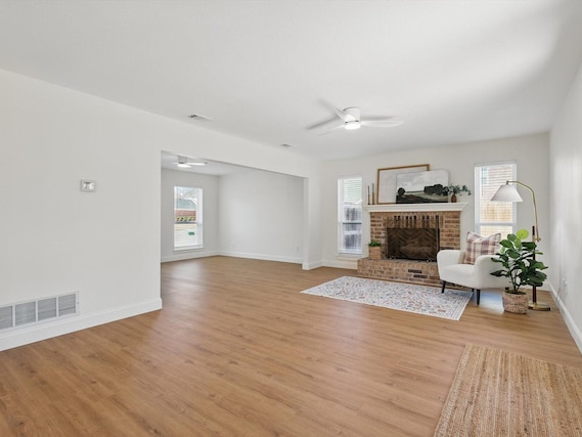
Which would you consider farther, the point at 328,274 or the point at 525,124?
the point at 328,274

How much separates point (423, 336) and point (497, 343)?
26.2 inches

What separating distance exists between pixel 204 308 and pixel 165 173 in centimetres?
550

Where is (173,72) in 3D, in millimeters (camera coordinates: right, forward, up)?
(-1096, 2949, 1367)

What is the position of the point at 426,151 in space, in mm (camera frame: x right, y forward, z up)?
(2690, 6100, 1323)

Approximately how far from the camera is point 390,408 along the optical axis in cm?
195

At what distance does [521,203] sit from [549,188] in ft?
1.48

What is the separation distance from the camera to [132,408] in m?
2.00

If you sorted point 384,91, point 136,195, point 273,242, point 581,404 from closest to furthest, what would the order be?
1. point 581,404
2. point 384,91
3. point 136,195
4. point 273,242

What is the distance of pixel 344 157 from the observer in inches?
274

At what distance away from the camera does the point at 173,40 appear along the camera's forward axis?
7.92 feet

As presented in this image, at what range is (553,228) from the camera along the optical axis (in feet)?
14.2

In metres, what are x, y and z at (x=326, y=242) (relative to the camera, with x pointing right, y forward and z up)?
(0.88, 7.56, -0.57)

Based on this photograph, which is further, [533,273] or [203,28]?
[533,273]

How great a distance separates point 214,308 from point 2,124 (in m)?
2.89

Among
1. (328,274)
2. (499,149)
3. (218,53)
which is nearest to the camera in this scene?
(218,53)

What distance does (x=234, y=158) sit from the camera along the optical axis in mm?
5224

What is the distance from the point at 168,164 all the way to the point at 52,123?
4563mm

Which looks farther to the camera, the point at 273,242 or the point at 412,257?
the point at 273,242

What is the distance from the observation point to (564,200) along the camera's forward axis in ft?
11.5

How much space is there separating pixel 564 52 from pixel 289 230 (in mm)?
6513

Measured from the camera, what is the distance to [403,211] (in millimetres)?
6170

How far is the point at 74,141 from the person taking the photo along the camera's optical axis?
3.39 meters
